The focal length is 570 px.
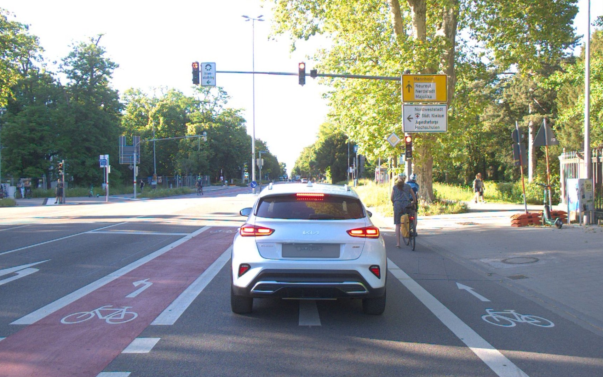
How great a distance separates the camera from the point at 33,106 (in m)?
63.0

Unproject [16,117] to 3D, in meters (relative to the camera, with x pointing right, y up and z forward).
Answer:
(-30.77, 7.32, 62.56)

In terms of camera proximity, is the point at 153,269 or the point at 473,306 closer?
the point at 473,306

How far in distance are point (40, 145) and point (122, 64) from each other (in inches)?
511

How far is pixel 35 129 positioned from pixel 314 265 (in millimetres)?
60056

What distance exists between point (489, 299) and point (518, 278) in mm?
1885

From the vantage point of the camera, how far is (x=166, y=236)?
618 inches

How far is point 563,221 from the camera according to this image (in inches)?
602

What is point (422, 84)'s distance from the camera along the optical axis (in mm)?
22141

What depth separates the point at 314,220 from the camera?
6.14m

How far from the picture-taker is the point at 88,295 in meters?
7.76

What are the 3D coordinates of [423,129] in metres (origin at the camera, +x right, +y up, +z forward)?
(4.75, 2.20, 22.17)

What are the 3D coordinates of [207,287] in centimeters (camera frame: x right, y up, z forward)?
(-135, -136, 833)

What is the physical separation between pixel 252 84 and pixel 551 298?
42.0 m

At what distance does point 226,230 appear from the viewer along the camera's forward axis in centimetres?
1757

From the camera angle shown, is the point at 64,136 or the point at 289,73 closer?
the point at 289,73

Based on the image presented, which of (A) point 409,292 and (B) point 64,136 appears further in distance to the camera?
(B) point 64,136

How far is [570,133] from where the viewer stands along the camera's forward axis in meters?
48.3

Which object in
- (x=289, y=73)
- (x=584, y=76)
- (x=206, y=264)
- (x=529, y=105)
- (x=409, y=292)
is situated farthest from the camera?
(x=529, y=105)

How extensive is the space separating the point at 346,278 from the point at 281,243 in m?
0.78

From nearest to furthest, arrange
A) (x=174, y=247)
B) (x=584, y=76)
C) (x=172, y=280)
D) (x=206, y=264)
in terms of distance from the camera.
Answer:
(x=172, y=280) → (x=206, y=264) → (x=174, y=247) → (x=584, y=76)

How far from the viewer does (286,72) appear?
22.7m

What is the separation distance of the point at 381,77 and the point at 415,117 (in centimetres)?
459
